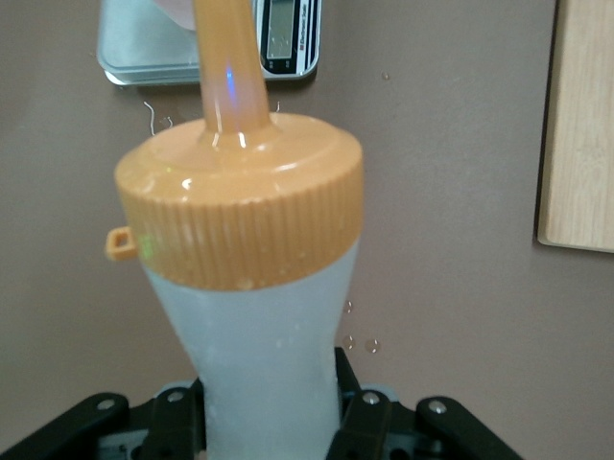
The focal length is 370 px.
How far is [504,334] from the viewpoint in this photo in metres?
0.289

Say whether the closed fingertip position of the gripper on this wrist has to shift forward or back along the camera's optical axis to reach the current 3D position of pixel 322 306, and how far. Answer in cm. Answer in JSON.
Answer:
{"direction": "forward", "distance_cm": 12.6}

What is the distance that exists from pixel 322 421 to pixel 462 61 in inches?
12.07

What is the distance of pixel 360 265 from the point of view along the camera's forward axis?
0.313 meters

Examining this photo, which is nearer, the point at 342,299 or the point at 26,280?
the point at 342,299

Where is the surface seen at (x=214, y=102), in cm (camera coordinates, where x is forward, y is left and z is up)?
(9.1, 2.3, 3.2)

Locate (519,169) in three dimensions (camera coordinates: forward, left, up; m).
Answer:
(0.296, -0.169, 0.050)

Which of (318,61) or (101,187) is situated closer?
(318,61)

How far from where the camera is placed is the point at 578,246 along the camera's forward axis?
27.2cm

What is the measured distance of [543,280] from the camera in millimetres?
287

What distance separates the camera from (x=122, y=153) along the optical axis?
36.2cm

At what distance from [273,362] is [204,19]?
9.0 cm

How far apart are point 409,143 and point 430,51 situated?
0.083m

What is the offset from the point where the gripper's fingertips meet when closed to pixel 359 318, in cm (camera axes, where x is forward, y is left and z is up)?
(14.6, -5.2, -1.3)

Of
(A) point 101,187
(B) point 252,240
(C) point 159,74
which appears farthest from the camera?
(A) point 101,187

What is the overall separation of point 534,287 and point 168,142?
11.47 inches

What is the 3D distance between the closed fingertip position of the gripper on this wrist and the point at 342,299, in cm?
14.7

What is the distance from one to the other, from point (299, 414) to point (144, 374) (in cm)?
27.8

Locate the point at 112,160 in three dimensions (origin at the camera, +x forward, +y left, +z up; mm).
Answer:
(364, 194, 70)

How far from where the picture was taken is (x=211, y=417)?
0.397 feet

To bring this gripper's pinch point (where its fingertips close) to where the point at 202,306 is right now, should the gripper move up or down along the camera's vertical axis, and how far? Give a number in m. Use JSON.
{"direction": "up", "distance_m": 0.040}

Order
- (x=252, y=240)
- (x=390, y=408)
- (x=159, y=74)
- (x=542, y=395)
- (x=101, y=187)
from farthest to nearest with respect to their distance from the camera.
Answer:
(x=101, y=187), (x=159, y=74), (x=542, y=395), (x=390, y=408), (x=252, y=240)

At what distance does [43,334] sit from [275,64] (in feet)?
1.122

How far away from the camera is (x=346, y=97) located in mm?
327

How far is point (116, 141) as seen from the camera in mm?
365

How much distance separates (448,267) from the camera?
0.985 feet

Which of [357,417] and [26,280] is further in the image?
[26,280]
